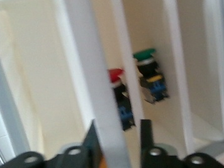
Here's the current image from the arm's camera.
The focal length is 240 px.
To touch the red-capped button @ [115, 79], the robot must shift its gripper 18 millimeters left, 12 millimeters up and 148 millimeters forward.
